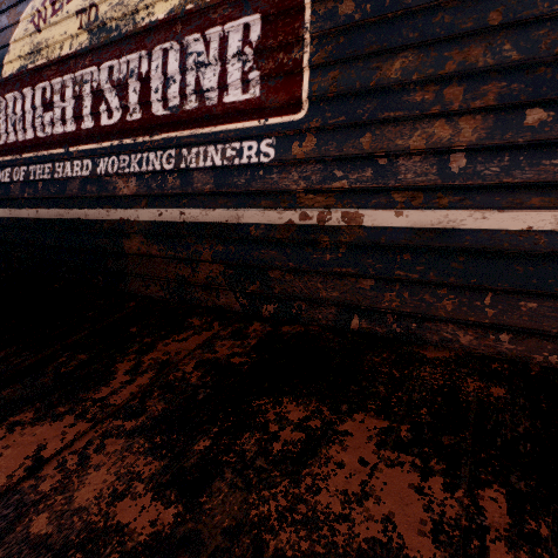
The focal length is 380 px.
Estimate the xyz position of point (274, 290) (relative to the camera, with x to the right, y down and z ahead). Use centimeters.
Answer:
(-4, 7, 287)

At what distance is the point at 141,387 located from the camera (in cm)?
219

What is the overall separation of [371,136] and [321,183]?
0.44m

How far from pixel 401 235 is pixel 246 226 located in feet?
3.82

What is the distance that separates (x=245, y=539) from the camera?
1.35 metres

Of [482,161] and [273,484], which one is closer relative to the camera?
[273,484]

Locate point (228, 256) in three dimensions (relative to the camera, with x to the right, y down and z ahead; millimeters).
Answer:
(-426, -200, 3043)

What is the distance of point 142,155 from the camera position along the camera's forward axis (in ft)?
11.2

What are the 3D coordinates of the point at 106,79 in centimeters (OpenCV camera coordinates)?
(-174, -201, 351)

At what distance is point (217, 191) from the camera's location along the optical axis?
302cm

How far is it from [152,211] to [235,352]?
1.67 m

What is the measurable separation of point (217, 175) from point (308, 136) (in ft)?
2.78

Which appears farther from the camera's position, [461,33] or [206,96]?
[206,96]

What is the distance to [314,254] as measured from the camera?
2.68 metres

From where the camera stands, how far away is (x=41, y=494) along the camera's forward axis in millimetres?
1579

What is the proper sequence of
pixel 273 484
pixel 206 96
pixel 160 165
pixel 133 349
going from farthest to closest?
pixel 160 165
pixel 206 96
pixel 133 349
pixel 273 484

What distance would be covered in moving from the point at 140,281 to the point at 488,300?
2.90 metres

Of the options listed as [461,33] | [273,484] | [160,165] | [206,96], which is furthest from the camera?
[160,165]

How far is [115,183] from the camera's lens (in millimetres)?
3625

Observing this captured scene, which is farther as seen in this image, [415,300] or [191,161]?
[191,161]

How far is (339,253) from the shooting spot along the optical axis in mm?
2596

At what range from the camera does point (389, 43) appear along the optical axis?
7.38 ft

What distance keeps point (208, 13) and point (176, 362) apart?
8.97ft
